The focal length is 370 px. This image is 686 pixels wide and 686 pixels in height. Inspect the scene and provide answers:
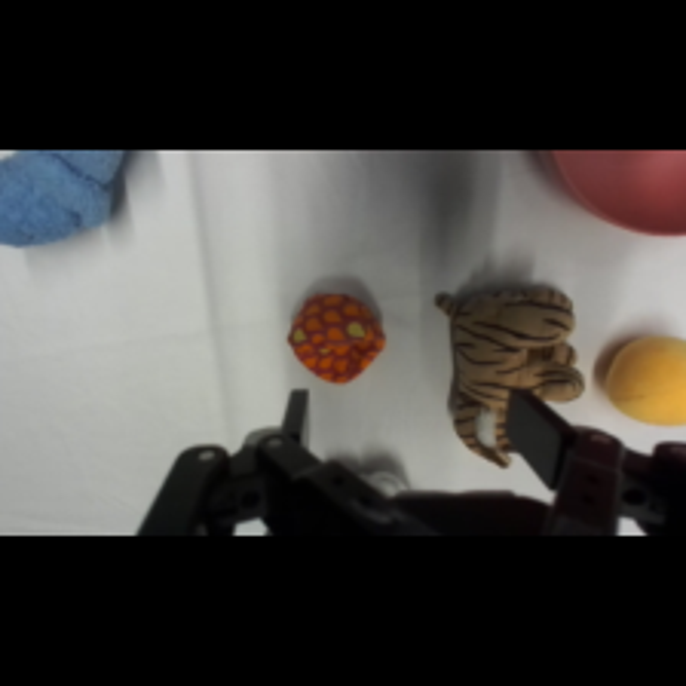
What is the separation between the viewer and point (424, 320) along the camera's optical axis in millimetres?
306

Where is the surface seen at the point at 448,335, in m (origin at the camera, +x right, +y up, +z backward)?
(0.087, 0.010, -0.309)

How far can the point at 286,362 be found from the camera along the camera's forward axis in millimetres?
328

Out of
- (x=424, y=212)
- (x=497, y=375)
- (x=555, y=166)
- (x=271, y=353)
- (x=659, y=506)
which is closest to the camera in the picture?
(x=659, y=506)

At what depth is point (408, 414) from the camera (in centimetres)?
33.5

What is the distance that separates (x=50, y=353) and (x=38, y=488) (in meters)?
0.163

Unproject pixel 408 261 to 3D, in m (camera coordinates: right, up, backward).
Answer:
(0.051, 0.068, -0.292)

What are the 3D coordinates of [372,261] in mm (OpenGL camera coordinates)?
(22, 68, -294)

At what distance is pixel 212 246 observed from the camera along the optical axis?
30.0cm

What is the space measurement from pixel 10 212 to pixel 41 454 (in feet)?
0.833

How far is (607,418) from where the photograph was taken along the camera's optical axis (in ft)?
1.059

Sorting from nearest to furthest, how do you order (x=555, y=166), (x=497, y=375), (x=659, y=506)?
1. (x=659, y=506)
2. (x=555, y=166)
3. (x=497, y=375)

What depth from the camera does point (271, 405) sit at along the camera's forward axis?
1.123 ft

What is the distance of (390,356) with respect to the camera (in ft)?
1.046

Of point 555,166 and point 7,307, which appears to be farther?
point 7,307

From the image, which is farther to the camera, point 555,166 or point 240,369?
point 240,369

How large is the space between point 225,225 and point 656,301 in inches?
13.55

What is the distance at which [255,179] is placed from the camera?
28.1 centimetres

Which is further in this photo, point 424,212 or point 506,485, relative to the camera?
point 506,485

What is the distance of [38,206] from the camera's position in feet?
0.826

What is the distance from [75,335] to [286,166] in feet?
0.792

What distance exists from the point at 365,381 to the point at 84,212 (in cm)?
24.7

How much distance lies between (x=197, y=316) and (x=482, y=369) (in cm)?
23.5
